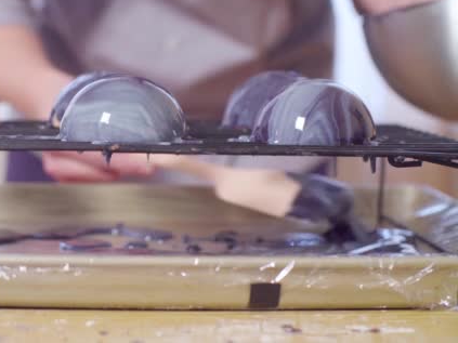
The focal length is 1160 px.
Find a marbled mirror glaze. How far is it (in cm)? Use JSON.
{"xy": [123, 113], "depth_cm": 65.8}
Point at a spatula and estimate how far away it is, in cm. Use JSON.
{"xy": [277, 192], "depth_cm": 78.7}
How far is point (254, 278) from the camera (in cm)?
64.1
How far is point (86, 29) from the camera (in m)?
1.041
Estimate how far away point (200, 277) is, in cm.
64.0
